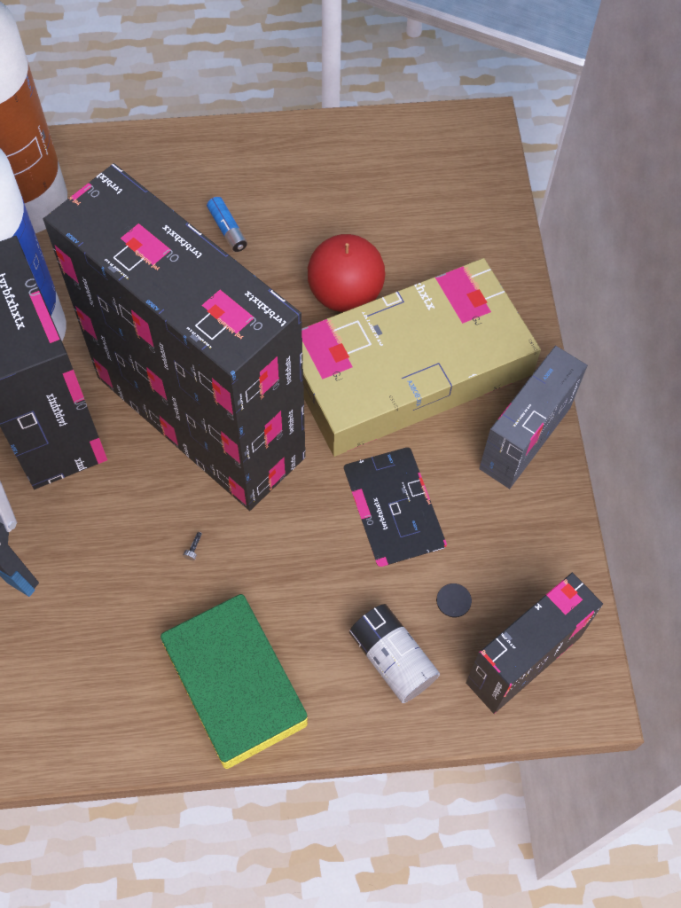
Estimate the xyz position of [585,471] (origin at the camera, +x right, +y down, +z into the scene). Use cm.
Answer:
(18.6, 1.3, 89.7)

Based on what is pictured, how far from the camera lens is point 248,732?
2.559 feet

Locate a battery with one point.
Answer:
(227, 224)

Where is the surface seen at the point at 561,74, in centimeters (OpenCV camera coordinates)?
(40.4, -69.3, 216.2)

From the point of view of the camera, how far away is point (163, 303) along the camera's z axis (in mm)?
715

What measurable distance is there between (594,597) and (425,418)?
0.210 m

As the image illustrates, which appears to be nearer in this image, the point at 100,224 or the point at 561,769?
the point at 100,224

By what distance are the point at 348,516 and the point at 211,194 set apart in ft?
1.038

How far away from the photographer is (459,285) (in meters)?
0.920

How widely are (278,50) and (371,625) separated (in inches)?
63.84

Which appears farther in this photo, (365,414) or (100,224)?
(365,414)

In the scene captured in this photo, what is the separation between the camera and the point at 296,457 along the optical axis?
88.1 cm

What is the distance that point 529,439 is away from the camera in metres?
0.831

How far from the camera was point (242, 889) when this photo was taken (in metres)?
1.546

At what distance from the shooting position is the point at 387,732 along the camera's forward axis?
80.9 centimetres

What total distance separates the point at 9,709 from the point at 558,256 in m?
0.693

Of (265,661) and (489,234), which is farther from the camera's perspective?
(489,234)

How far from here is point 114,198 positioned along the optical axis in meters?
0.749
